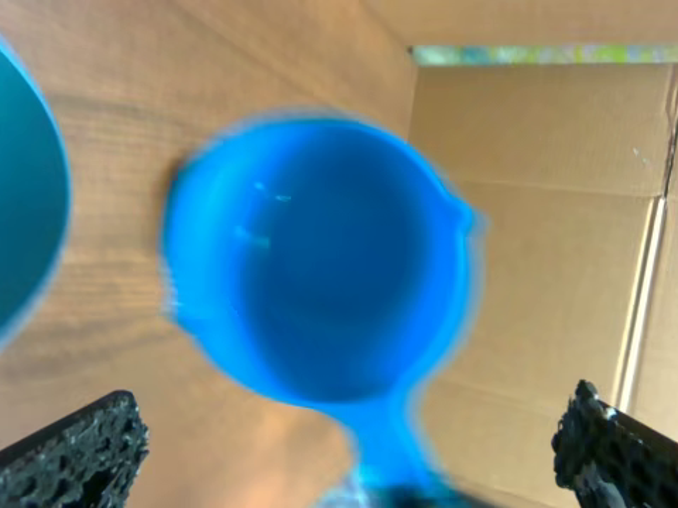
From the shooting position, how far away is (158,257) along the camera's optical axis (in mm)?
410

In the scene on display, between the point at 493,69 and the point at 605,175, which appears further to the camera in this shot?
the point at 493,69

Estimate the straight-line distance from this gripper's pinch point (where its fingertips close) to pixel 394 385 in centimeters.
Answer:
4.2

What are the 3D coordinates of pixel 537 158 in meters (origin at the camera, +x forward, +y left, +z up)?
(0.820, -0.363, 0.174)

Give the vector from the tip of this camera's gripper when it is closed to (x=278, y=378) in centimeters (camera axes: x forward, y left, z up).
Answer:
(4.5, 2.2, -0.4)

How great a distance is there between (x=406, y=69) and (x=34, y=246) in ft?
2.44

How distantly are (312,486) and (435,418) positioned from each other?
0.28m

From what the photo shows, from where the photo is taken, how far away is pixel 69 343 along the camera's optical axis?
1.151 ft

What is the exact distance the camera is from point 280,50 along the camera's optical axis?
51.3 centimetres

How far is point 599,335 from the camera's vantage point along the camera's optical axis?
781 millimetres

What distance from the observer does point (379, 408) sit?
0.14 metres

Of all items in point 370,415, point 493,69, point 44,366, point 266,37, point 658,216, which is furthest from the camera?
point 493,69

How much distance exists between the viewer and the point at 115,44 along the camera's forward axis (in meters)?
0.35

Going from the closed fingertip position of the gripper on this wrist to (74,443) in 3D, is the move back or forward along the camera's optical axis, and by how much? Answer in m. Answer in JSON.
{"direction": "back", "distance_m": 0.019}

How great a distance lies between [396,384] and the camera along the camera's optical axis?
0.14 m

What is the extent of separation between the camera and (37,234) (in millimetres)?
230

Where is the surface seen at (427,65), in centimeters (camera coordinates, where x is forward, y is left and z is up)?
(88.8, -17.4, 36.9)

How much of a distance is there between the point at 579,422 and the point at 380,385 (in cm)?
5.9

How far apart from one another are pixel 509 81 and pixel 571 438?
2.851 ft

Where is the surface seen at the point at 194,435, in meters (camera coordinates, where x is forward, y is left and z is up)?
(0.482, 0.150, -0.189)

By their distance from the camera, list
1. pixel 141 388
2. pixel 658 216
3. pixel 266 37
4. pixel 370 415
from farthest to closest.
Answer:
1. pixel 658 216
2. pixel 266 37
3. pixel 141 388
4. pixel 370 415

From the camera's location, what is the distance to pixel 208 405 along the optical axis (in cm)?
49.5

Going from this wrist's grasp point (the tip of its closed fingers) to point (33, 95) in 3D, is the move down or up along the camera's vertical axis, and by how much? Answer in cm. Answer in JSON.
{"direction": "up", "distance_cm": 10.4}

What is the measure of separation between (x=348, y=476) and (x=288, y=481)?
23.4cm

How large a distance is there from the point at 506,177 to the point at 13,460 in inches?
34.25

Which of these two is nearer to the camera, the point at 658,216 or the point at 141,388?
the point at 141,388
